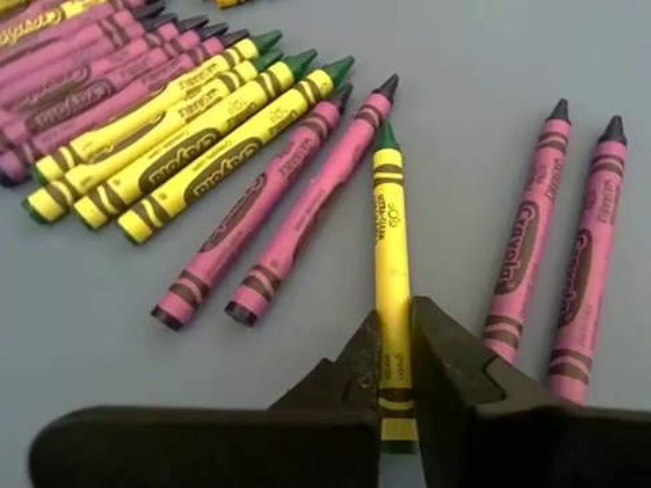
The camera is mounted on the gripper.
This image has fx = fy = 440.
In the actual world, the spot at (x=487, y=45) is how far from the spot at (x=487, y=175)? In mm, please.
55 mm
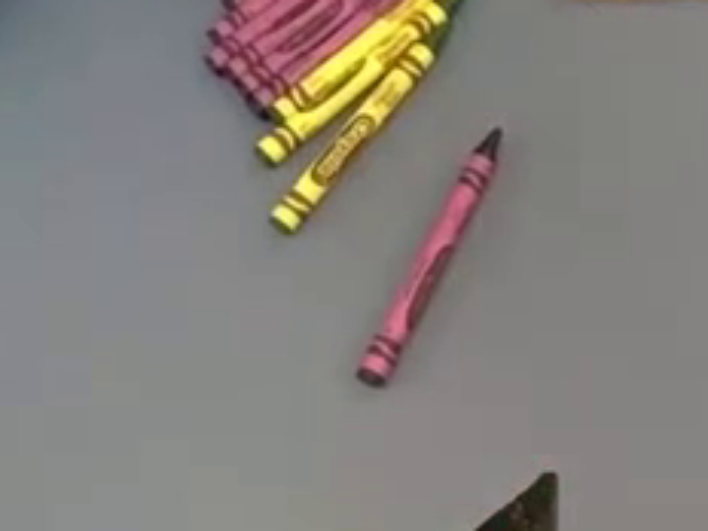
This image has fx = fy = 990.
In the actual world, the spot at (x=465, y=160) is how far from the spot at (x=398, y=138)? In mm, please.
25 mm
